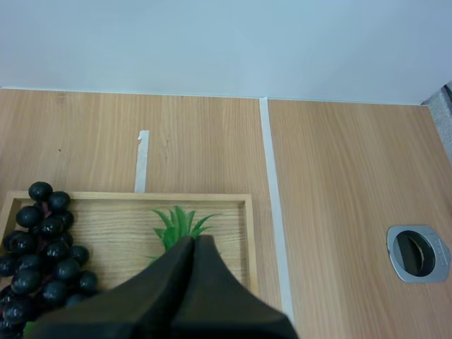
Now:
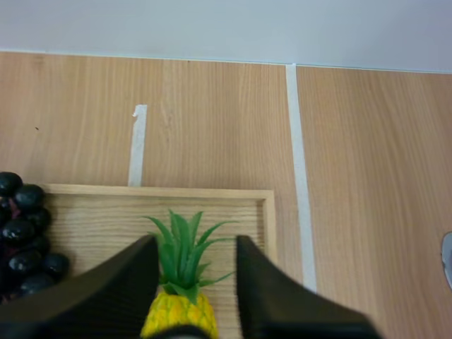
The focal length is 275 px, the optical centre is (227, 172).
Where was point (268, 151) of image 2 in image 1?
[247, 165]
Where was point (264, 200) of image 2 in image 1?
[244, 202]
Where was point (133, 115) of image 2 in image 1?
[138, 138]
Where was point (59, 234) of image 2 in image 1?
[79, 232]
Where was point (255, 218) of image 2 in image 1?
[237, 217]
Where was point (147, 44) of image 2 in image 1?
[150, 83]
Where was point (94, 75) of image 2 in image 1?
[106, 108]
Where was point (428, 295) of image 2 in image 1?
[377, 276]
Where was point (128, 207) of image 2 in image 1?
[135, 210]
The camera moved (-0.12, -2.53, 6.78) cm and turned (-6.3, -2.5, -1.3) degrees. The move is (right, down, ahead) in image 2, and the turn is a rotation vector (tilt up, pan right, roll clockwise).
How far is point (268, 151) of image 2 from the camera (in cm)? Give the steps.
Match in image 1: (247, 165)
Lens distortion: small
Without the rotation = (247, 165) rotated by (6.3, 2.5, 1.3) degrees = (260, 135)
Disparity in y = 135 - 151 = -16 px
Pixels from centre = 135 - 172 = -37 px
Depth = (focal length * move down - pixels from centre * move ahead) / disparity = (275 * (-2.53) - (-37) * 6.78) / (-16) = (-695.75 - (-250.86)) / (-16) = -444.89 / (-16) = 27.8 cm
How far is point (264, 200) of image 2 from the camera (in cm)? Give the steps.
Match in image 1: (244, 202)
Lens distortion: small
Without the rotation = (244, 202) rotated by (6.3, 2.5, 1.3) degrees = (256, 172)
Disparity in y = 172 - 200 = -28 px
Pixels from centre = 172 - 172 = 0 px
Depth = (focal length * move down - pixels from centre * move ahead) / disparity = (275 * (-2.53) - 0 * 6.78) / (-28) = (-695.75 - 0) / (-28) = -695.75 / (-28) = 24.8 cm
